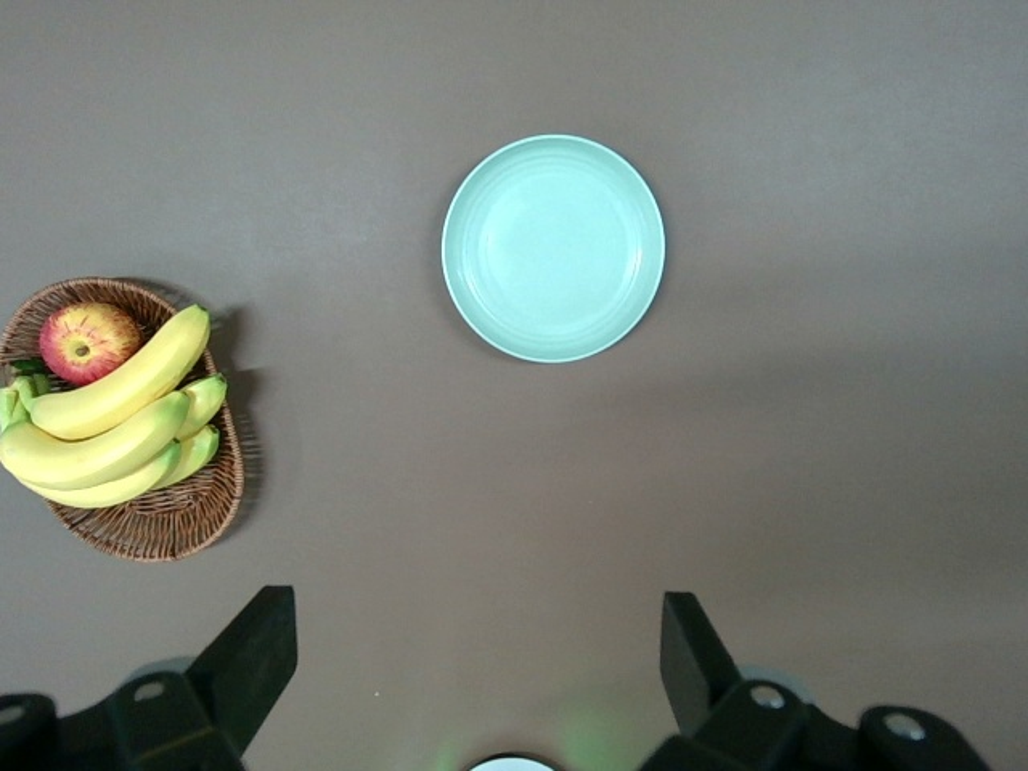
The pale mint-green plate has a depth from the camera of 22.4in.
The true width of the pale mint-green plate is 7.8in.
